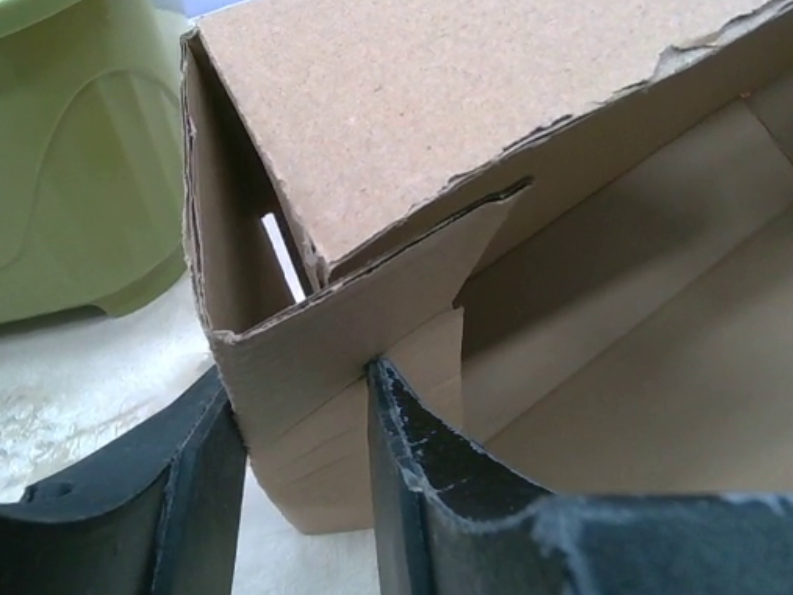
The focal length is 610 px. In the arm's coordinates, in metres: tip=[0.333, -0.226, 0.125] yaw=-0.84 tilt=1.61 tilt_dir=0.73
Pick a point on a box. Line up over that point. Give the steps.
Box: at (531, 135)
Where the gripper would land: (311, 370)
Error right in the image ≈ 0.047 m
Error up in the image ≈ -0.002 m
Image right, in the arm's axes = (cos(yaw), sin(yaw)) = (cos(-0.84), sin(-0.84)) = (0.667, -0.745)
Image up, in the arm's axes = (-sin(yaw), cos(yaw)) = (0.745, 0.667)
Move = error right × image right + error up × image up = 0.047 × (0.667, -0.745) + (-0.002) × (0.745, 0.667) = (0.030, -0.036) m
Target = tip + move = (0.333, -0.226) + (0.030, -0.036) = (0.363, -0.262) m
Distance to move = √(0.030² + (-0.036)²) = 0.047 m
Already lined up (within 0.02 m)? 0.047 ≥ 0.02, so no
